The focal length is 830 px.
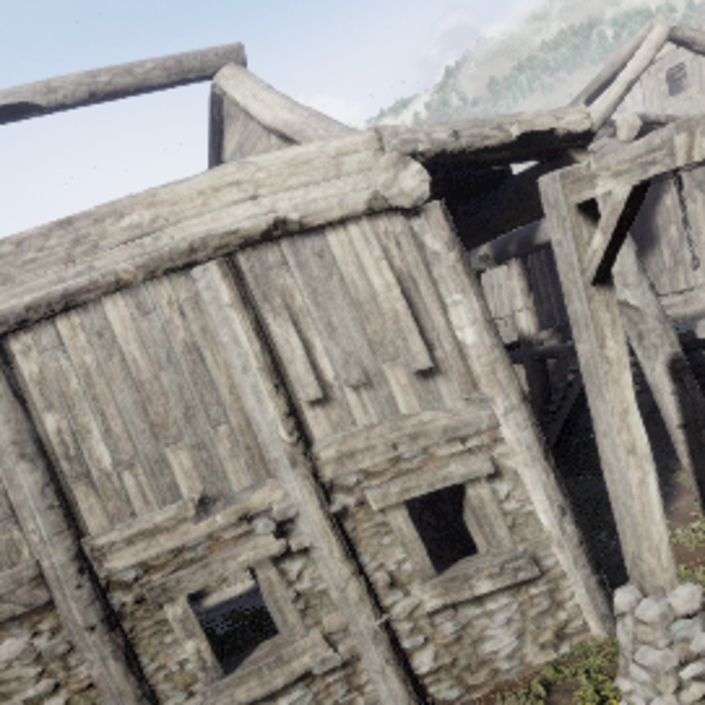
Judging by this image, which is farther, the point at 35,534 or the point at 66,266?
the point at 66,266

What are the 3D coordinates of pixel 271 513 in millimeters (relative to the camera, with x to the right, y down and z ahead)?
(-830, 1649, 8218)

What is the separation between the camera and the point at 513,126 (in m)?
9.44

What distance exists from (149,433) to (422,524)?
523 cm

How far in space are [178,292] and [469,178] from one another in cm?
439

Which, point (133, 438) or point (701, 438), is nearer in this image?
point (133, 438)

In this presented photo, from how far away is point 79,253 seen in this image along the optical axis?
797 cm

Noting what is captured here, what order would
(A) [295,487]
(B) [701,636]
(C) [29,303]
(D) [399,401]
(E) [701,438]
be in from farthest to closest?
(E) [701,438] → (D) [399,401] → (A) [295,487] → (C) [29,303] → (B) [701,636]

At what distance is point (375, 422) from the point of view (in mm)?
8627

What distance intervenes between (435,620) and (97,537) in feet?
11.9

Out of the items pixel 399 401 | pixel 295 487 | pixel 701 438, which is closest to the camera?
pixel 295 487

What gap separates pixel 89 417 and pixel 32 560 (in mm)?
1451

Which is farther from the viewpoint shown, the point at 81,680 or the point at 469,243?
the point at 469,243

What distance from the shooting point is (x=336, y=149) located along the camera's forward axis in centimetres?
894

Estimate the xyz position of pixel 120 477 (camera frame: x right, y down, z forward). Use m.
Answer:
(-2.24, 1.21, 7.74)

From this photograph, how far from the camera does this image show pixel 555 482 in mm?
9133

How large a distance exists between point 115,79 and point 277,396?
6.89 m

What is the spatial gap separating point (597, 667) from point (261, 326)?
16.3ft

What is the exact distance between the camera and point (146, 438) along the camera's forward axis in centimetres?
790

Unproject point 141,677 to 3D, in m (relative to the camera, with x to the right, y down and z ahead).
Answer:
(-2.03, 3.12, 7.44)

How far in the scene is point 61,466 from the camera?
758cm

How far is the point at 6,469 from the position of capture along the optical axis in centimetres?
738

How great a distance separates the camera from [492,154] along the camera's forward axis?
953 cm
